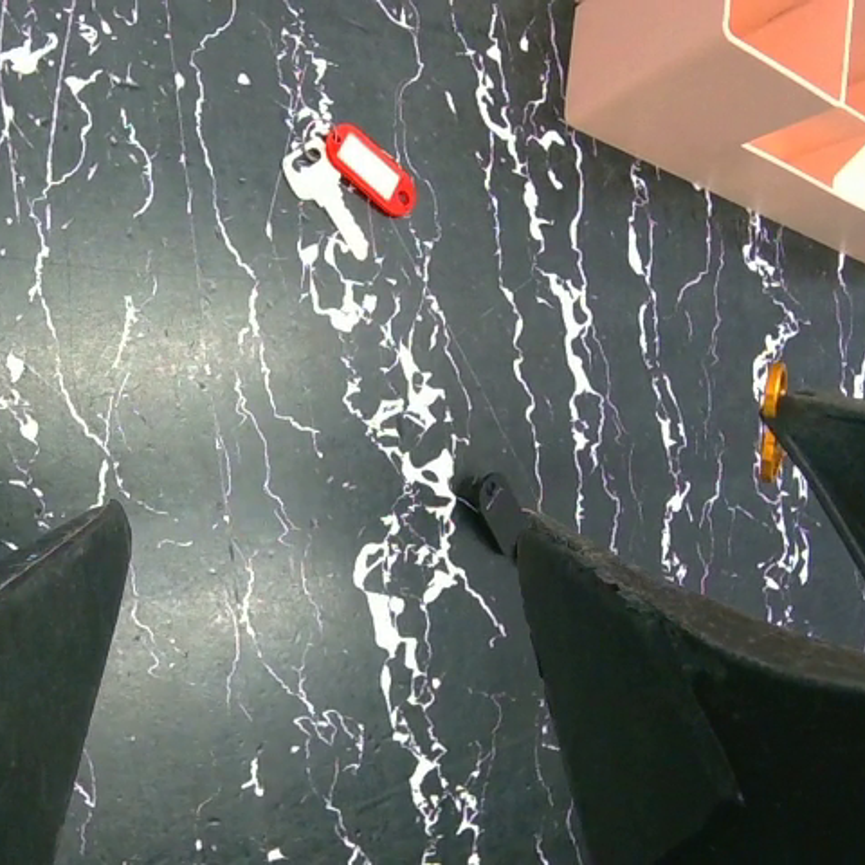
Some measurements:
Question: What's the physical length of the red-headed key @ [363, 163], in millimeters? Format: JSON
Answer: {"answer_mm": 48}

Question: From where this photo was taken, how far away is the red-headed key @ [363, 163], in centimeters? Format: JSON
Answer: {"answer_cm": 30.3}

